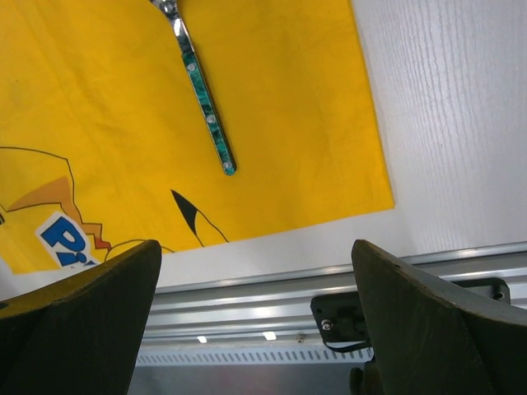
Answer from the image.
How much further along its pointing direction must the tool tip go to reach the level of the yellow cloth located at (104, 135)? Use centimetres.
It's 18.6 cm.
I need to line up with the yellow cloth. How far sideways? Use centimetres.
16.0 cm left, roughly.
